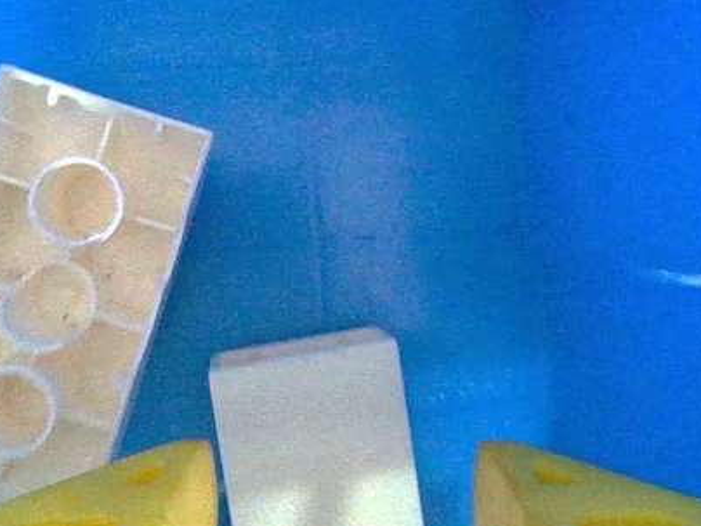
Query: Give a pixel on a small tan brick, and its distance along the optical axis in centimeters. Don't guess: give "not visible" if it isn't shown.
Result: (316, 469), 11 cm
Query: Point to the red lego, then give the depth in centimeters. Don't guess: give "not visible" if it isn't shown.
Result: not visible
